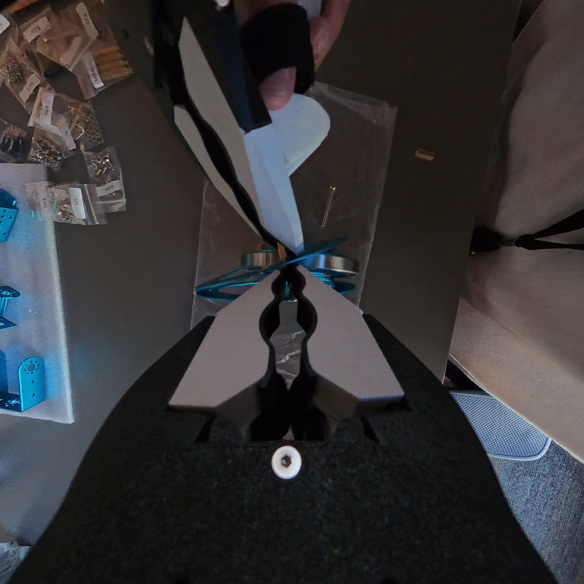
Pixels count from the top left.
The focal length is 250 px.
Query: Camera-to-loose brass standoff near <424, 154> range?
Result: About 21.5 cm.
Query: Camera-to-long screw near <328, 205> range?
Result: About 23.5 cm.
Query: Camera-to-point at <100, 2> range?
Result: About 23.2 cm.
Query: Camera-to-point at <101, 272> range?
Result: About 28.0 cm.
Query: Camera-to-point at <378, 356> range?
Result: About 7.8 cm.
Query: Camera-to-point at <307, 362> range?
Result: About 7.6 cm.
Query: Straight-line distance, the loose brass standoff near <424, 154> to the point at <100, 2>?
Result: About 33.5 cm.
